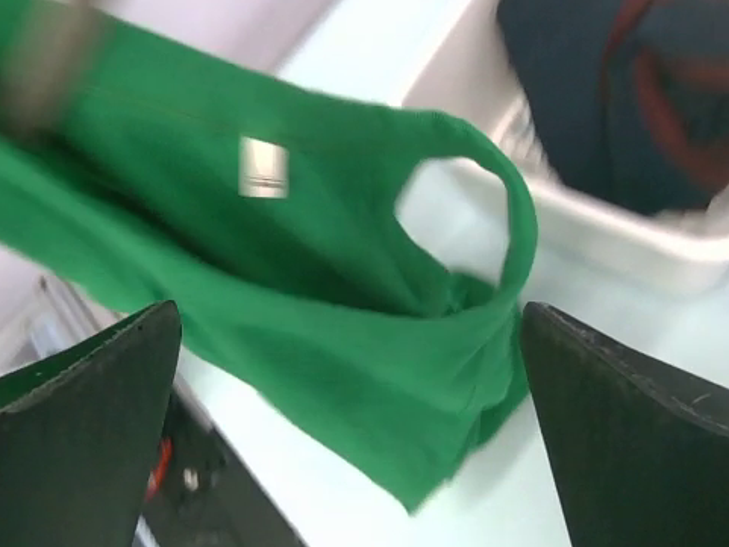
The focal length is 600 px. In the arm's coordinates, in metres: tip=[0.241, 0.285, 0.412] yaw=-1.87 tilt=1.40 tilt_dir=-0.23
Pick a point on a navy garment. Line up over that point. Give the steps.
Navy garment: pixel (661, 84)
Going straight down, the gripper lands at: (558, 482)
Error right in the image ~ 0.136 m
Error up in the image ~ 0.266 m
Image right, in the arm's axes = (cos(yaw), sin(yaw)) = (cos(-1.87), sin(-1.87)) = (-0.295, -0.956)
Image up, in the arm's axes = (-sin(yaw), cos(yaw)) = (0.956, -0.295)
Move = error right * image right + error up * image up = 0.136 * (-0.295, -0.956) + 0.266 * (0.956, -0.295) = (0.214, -0.208) m
Target = tip + move = (0.241, 0.285) + (0.214, -0.208) = (0.455, 0.077) m
Distance to move = sqrt(0.214**2 + (-0.208)**2) = 0.298 m
Lined up to begin with (within 0.02 m)? 0.298 >= 0.02, so no
